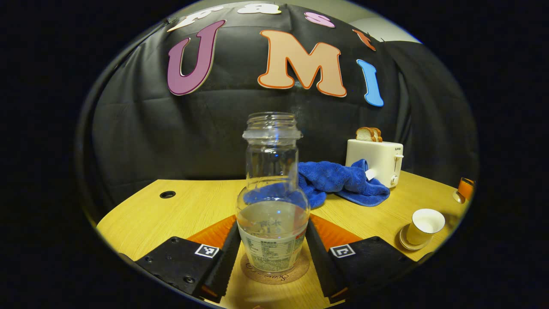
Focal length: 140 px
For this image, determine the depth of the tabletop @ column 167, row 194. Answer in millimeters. It's 301 mm away.
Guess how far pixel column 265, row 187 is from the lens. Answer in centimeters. Roughly 8.6 cm.
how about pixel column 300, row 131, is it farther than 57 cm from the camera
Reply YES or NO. NO
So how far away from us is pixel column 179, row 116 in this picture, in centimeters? 34.7 cm.
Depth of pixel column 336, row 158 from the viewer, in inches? About 19.8 in.
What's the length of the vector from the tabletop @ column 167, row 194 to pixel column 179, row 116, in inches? approx 10.9 in
